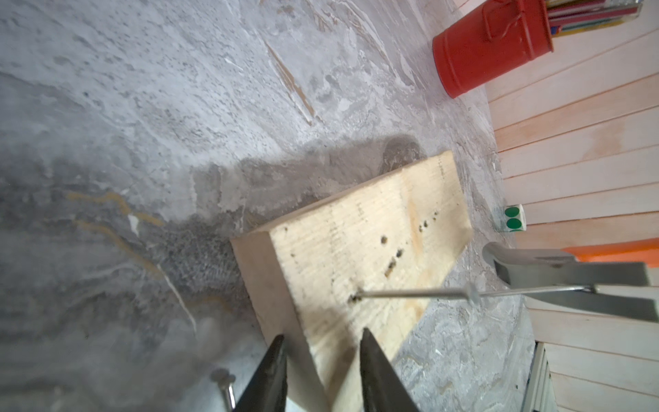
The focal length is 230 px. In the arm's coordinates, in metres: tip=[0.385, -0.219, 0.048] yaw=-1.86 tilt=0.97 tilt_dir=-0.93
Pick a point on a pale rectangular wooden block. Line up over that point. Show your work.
Pale rectangular wooden block: at (385, 235)
Going straight down, the gripper lands at: (323, 341)
Error right in the image ≈ 0.036 m
Error up in the image ≈ 0.043 m
Image right, in the arm's axes = (cos(yaw), sin(yaw)) = (cos(-1.86), sin(-1.86)) = (-0.285, -0.958)
Image up, in the arm's axes = (-sin(yaw), cos(yaw)) = (0.958, -0.285)
Move = error right × image right + error up × image up = 0.036 × (-0.285, -0.958) + 0.043 × (0.958, -0.285) = (0.031, -0.047) m
Target = tip + move = (0.385, -0.219) + (0.031, -0.047) = (0.416, -0.266) m
Distance to move = √(0.031² + (-0.047)²) = 0.056 m
Lined up before moving (within 0.02 m)? 0.056 ≥ 0.02, so no
